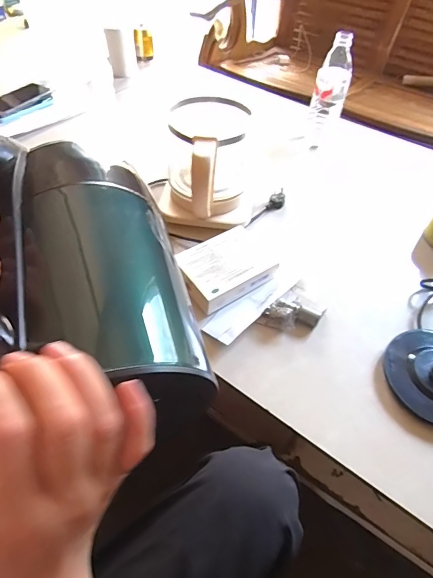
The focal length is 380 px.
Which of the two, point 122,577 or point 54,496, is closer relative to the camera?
point 54,496

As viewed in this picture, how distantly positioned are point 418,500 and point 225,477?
23.3 centimetres

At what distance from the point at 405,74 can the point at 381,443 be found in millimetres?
1693

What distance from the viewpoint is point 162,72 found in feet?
3.777

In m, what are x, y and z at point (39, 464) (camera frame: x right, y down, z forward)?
(-0.077, 0.076, 0.163)

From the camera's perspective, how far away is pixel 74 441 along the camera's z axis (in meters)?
0.167

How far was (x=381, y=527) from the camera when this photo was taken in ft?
2.324

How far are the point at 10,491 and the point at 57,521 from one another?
28mm

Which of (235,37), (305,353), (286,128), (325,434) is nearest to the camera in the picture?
(325,434)

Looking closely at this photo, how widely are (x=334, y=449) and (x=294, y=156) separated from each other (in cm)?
68.4

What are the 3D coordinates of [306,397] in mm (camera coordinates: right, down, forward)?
(119, 143, 494)

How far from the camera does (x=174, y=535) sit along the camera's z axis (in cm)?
33.9

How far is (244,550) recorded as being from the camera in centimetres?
32.8

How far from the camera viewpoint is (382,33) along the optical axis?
62.43 inches

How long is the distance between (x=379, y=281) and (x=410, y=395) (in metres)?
0.234

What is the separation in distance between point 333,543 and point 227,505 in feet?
1.985

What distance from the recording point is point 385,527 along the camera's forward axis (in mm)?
705

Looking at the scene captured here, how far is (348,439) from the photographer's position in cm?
46.2

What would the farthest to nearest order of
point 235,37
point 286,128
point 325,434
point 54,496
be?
point 235,37, point 286,128, point 325,434, point 54,496

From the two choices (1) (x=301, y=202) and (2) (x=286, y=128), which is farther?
(2) (x=286, y=128)

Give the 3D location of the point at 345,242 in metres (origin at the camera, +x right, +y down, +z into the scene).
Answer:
(0.257, -0.092, 0.745)

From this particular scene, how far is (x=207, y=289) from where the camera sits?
551 mm

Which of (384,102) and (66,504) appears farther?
(384,102)
